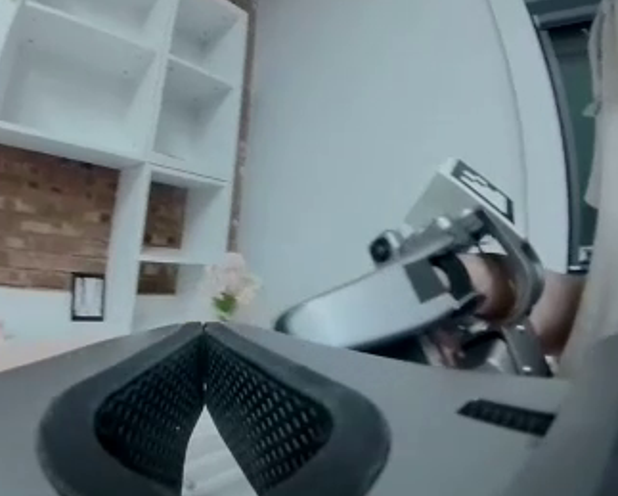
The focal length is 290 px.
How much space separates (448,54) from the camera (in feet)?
2.760

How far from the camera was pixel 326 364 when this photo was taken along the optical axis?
0.297ft

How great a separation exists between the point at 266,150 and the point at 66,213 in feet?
2.916

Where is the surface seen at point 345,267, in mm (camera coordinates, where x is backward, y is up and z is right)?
(-1083, -68, 129)

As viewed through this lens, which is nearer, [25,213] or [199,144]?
[25,213]

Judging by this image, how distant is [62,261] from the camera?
714 mm

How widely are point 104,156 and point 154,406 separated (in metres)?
0.740

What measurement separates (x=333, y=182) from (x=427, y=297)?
3.285 feet

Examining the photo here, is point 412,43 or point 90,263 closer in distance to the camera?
point 90,263

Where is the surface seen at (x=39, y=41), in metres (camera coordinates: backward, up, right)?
(-0.424, 0.565, -0.715)

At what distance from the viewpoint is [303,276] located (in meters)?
1.176

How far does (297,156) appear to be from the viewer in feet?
3.874

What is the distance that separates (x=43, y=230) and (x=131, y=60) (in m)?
0.621

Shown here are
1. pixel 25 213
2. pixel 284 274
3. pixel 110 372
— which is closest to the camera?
pixel 110 372

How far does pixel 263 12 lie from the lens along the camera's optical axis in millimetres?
1243

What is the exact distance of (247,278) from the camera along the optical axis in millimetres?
646

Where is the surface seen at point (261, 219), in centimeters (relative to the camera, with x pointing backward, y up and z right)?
(-128.7, 12.5, -20.8)

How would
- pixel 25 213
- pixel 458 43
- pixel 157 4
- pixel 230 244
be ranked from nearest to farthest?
pixel 25 213 → pixel 157 4 → pixel 458 43 → pixel 230 244

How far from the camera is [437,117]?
0.890 meters

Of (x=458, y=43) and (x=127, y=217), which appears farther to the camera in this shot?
(x=458, y=43)

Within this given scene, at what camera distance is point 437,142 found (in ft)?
2.948

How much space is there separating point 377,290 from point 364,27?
122.3cm

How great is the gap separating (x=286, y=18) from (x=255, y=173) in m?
0.810
